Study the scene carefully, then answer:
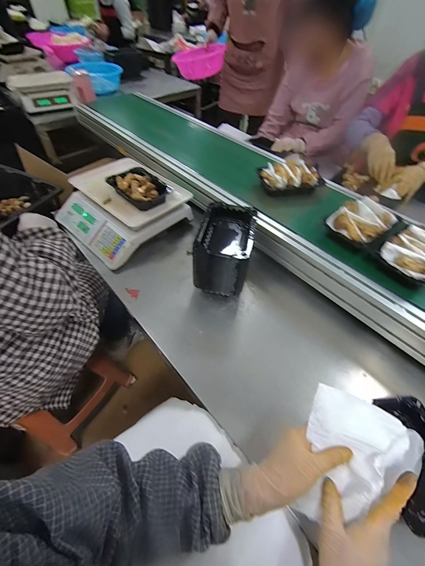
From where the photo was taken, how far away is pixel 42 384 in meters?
0.555

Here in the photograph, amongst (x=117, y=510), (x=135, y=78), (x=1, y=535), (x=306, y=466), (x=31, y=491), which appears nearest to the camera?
(x=1, y=535)

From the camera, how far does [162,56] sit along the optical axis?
2.053m

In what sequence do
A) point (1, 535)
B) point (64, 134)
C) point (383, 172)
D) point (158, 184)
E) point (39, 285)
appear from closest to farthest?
point (1, 535), point (39, 285), point (158, 184), point (383, 172), point (64, 134)

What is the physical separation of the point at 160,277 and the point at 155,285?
0.027 meters

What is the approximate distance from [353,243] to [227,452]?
1.757ft

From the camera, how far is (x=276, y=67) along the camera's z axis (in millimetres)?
1676

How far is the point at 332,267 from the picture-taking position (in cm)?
62.2

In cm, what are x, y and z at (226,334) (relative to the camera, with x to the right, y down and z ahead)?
(3.5, 12.4, 61.0)

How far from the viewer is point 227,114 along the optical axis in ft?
7.044

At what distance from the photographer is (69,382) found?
0.712 metres

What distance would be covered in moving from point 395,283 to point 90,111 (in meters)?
1.810

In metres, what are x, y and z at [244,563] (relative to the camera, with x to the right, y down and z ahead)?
(0.047, 0.407, 0.367)

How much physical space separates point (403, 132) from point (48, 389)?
159.9 cm

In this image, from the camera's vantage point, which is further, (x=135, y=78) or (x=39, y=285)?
(x=135, y=78)

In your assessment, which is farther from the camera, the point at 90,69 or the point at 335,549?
the point at 90,69

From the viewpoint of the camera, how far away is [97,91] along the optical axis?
1495 millimetres

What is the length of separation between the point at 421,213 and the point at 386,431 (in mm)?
994

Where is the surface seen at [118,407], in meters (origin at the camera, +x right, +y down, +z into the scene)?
(-0.372, 0.493, 1.000)

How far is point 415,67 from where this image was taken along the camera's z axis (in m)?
1.018

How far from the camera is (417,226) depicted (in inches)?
24.39

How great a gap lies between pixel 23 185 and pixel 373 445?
1.185 m
